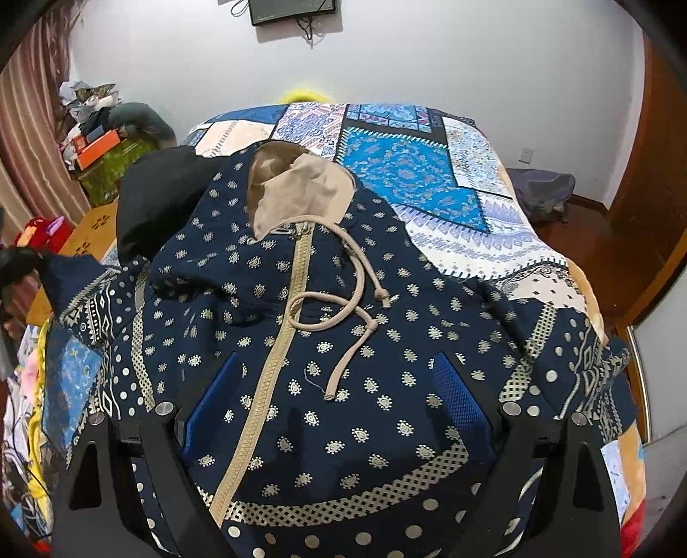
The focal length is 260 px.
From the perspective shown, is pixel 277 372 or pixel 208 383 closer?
pixel 208 383

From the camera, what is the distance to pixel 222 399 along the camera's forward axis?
0.286 feet

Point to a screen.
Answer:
[292, 8]

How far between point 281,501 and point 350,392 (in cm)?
8.9

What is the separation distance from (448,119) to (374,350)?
59.5cm

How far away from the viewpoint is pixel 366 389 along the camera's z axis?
17.3 centimetres

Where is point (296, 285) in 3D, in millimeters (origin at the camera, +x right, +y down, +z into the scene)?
(-33, 1, 226)

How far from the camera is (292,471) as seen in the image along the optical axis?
13.3cm

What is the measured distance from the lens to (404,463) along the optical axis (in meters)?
0.12

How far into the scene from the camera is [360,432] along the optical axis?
0.15 metres

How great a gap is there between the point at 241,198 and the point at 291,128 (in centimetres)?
35.3

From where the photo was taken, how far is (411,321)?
0.21 meters

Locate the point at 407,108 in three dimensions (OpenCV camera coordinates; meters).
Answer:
(0.171, -0.422, 0.516)

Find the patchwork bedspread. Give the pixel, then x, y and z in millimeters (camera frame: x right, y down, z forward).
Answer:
(408, 171), at (129, -201, 429)

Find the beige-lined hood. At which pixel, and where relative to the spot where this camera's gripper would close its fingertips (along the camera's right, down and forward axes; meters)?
[296,189], offset (-0.041, -0.134, 0.128)

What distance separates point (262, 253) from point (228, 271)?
0.03 meters

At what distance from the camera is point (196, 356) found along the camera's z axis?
0.593 feet

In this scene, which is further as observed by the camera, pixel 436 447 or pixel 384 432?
pixel 384 432

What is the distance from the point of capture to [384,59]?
87.8 centimetres

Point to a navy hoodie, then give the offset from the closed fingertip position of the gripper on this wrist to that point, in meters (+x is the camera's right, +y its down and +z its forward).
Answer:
(386, 343), offset (0.038, 0.009, 0.069)

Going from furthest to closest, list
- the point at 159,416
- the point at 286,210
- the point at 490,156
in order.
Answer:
the point at 490,156 → the point at 286,210 → the point at 159,416
